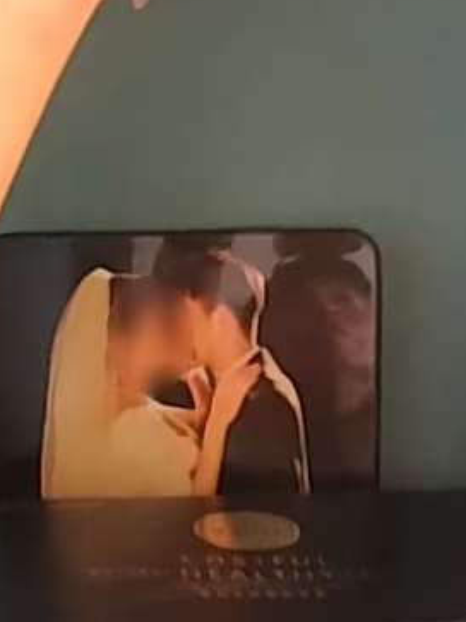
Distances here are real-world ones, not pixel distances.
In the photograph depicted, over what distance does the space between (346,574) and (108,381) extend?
19.0 centimetres

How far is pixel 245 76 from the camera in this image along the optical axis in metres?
0.653

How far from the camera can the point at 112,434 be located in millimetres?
617

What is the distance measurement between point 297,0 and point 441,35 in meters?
0.096

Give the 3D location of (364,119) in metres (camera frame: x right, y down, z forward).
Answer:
(0.086, -0.127, 0.668)

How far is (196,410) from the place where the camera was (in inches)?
24.13

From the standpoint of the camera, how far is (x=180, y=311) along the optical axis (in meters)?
0.610

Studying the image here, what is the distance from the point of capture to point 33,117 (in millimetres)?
212

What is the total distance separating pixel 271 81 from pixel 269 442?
23.6cm

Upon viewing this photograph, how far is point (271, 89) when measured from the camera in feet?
2.157

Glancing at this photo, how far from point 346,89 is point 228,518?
290 mm

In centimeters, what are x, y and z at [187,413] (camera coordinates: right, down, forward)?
(-2.8, 6.4, 61.2)

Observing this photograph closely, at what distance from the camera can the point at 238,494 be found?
0.616 meters

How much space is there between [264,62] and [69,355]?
0.229m

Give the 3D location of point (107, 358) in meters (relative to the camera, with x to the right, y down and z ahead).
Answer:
(-0.079, 0.030, 0.615)

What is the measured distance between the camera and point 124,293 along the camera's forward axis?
2.026 feet

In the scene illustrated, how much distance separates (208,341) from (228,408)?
0.143ft

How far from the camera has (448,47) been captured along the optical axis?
658mm
